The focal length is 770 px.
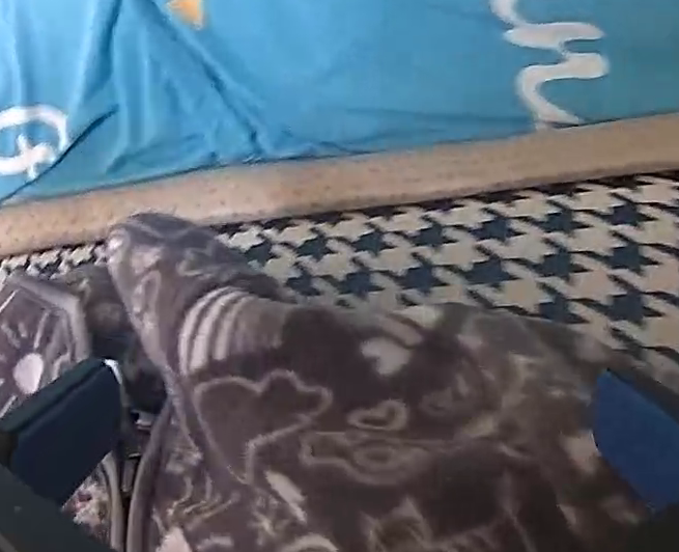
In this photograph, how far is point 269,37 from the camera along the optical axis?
1.079 feet

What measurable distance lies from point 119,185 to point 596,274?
0.806ft

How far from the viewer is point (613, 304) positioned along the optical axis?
0.240 m

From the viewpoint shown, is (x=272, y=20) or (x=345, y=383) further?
(x=272, y=20)

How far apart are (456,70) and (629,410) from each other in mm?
226

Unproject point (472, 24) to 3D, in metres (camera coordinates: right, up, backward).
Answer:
(0.054, 0.101, -0.299)

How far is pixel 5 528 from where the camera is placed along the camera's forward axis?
0.069 m

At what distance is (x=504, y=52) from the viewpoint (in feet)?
0.988

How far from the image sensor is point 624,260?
0.251 meters

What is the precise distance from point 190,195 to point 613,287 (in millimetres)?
202

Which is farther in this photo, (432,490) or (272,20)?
(272,20)

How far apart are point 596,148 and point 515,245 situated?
0.182ft

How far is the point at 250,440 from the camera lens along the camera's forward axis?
0.630ft

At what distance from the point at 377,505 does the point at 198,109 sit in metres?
0.237

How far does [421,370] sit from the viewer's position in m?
0.186

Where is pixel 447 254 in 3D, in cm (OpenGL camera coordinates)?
(4.0, 0.8, -28.4)

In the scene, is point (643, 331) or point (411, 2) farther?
point (411, 2)

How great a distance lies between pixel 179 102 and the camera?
0.359 m

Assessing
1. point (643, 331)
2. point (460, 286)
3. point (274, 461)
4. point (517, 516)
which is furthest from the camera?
point (460, 286)

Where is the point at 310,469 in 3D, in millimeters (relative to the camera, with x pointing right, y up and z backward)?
(-7, -47, -183)

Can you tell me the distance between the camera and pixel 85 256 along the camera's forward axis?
0.377m

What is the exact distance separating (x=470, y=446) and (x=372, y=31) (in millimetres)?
204

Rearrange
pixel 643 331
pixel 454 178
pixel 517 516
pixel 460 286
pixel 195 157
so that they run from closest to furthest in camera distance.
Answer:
pixel 517 516 → pixel 643 331 → pixel 460 286 → pixel 454 178 → pixel 195 157
